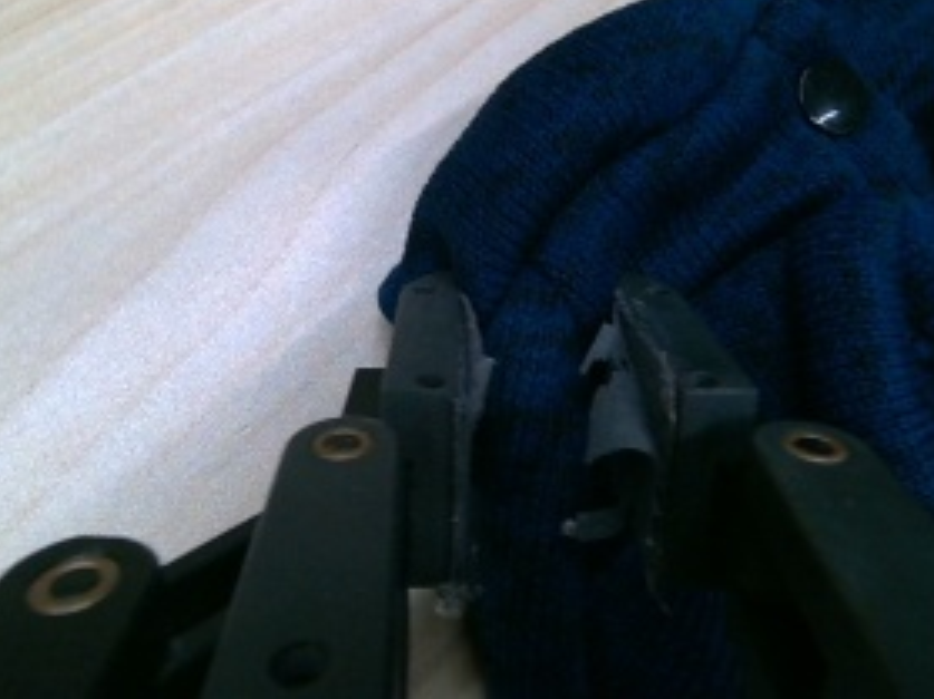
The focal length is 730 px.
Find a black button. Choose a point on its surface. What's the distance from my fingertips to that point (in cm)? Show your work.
Where the fingertips would meet: at (534, 346), depth ~ 11.4 cm
Black button: at (831, 98), depth ~ 9.9 cm
Ahead = object depth - fingertip depth = 9.9 - 11.4 = -1.5 cm
Right of the fingertips ~ 3.9 cm
Down from the fingertips ~ -3.5 cm
Distance = sqrt(ahead**2 + right**2 + down**2) = sqrt((-1.5)**2 + 3.9**2 + (-3.5)**2) = 5.5 cm
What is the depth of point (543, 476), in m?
0.084
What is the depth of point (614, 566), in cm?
8.4
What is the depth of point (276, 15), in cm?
13.5
